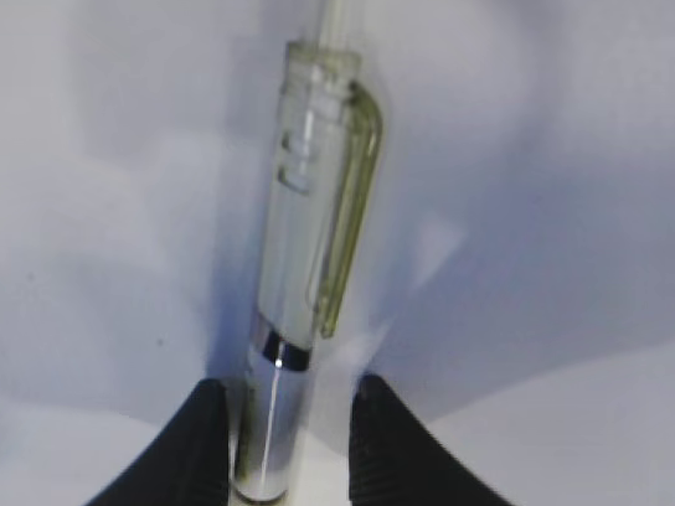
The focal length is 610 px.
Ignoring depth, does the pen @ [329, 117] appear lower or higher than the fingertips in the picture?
higher
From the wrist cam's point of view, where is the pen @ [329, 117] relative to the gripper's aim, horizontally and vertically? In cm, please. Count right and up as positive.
0.6, 5.7
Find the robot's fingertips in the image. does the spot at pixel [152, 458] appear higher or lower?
lower
